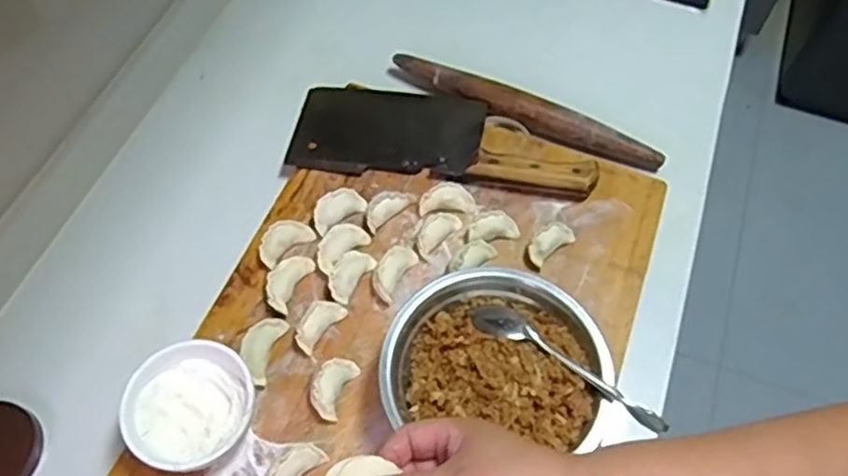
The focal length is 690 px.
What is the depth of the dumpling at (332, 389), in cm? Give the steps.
Edges: (350, 360), (321, 419)
True span across the view ≈ 5.4 cm
Apparent span = sqrt((350 - 321)^2 + (419 - 360)^2) = 66 px
Depth = focal length * true span / apparent span = 690 * 5.4 / 66 = 56.5 cm
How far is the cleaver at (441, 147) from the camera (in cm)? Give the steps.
Edges: (292, 133), (597, 163)
True span across the view ≈ 31.2 cm
Apparent span = sqrt((597 - 292)^2 + (163 - 133)^2) = 306 px
Depth = focal length * true span / apparent span = 690 * 31.2 / 306 = 70.4 cm
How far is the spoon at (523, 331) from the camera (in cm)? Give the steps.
Edges: (471, 311), (668, 425)
True span across the view ≈ 17.7 cm
Apparent span = sqrt((668 - 471)^2 + (425 - 311)^2) = 228 px
Depth = focal length * true span / apparent span = 690 * 17.7 / 228 = 53.6 cm
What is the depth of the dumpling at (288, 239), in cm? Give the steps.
Edges: (259, 258), (308, 225)
True span across the view ≈ 5.4 cm
Apparent span = sqrt((308 - 259)^2 + (258 - 225)^2) = 59 px
Depth = focal length * true span / apparent span = 690 * 5.4 / 59 = 63.2 cm
